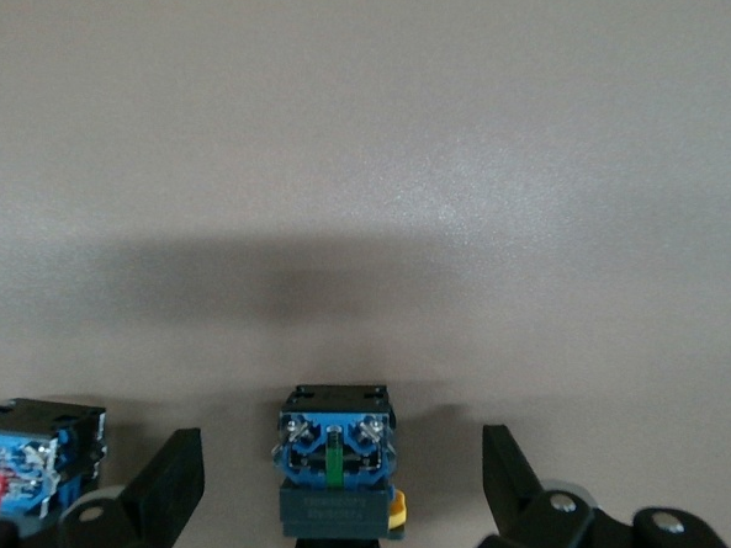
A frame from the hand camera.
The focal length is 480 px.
Q: The yellow button @ [398, 510], relative to the gripper: left side or right side?
A: right
Q: I'm the arm. In my wrist camera, how far is the yellow button @ [398, 510] above or below where I'm pointing? Report lengths in centimetres.
A: 1.7 centimetres down
Q: how far away is the yellow button @ [398, 510] from the camera in this shot
Report lengths in centimetres.
A: 15.0 centimetres
